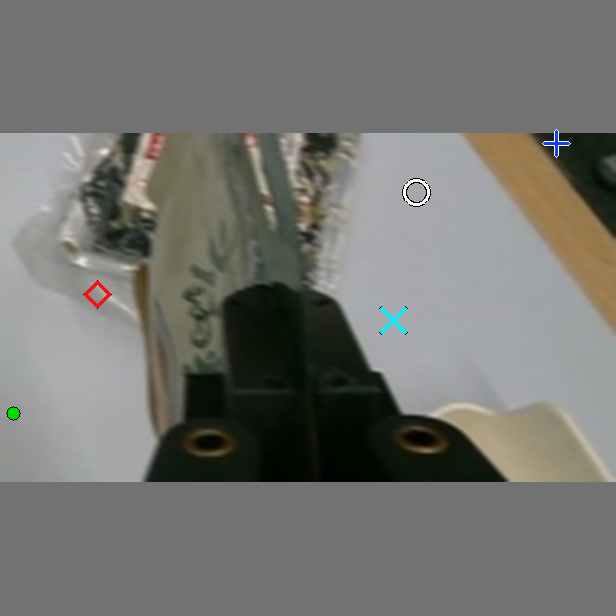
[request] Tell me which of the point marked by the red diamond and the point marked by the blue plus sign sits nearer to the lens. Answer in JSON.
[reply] {"answer": "point marked by the red diamond"}
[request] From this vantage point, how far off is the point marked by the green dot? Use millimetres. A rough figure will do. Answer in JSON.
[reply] {"answer_mm": 314}
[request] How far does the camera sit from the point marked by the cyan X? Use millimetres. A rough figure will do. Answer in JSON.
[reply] {"answer_mm": 401}
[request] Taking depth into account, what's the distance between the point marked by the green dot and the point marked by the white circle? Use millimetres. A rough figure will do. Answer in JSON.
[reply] {"answer_mm": 294}
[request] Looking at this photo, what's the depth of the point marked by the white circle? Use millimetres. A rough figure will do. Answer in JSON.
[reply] {"answer_mm": 444}
